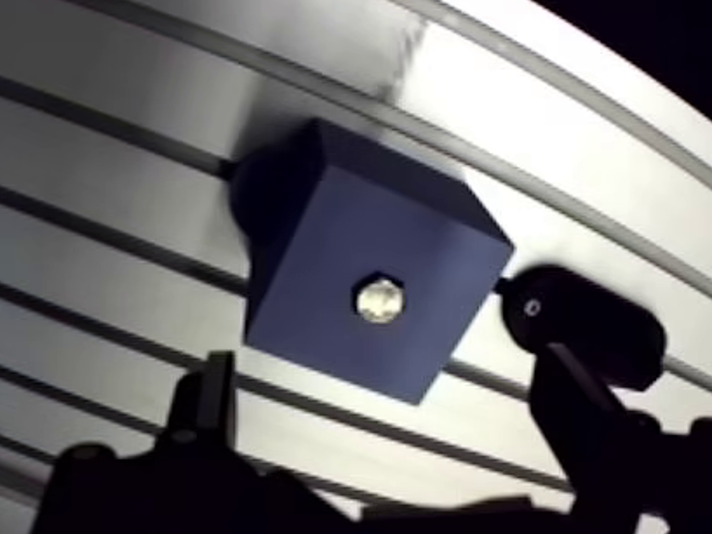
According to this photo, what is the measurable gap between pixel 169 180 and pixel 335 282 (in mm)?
99

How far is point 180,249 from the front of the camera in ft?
0.97

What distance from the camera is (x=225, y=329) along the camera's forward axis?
0.32 meters

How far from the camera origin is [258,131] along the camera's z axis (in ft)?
0.91

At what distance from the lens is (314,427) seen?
0.35m

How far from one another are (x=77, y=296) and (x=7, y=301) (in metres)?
0.04

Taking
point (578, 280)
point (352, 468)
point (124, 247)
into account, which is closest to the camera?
point (124, 247)

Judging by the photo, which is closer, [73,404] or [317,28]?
[317,28]

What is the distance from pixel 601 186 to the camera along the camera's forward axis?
0.992 feet

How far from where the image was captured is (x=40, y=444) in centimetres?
33.8

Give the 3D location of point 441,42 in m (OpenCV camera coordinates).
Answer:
(0.037, -0.093, 0.267)

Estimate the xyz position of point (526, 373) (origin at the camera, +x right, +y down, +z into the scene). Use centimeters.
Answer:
(9.2, 5.5, 34.5)

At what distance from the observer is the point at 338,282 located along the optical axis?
9.13 inches

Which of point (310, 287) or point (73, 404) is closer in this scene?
point (310, 287)

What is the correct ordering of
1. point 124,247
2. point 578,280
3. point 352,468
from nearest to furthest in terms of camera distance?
1. point 124,247
2. point 578,280
3. point 352,468

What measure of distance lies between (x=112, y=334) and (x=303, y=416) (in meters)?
0.11

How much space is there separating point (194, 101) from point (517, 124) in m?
0.14

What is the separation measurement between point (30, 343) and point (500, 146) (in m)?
0.25

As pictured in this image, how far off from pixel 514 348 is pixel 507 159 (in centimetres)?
10.1

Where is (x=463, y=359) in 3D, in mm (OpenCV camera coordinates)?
(55, 46, 337)

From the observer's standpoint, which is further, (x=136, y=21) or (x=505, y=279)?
(x=505, y=279)

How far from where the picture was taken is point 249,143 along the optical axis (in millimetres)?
278

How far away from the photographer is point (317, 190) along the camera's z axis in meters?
0.22
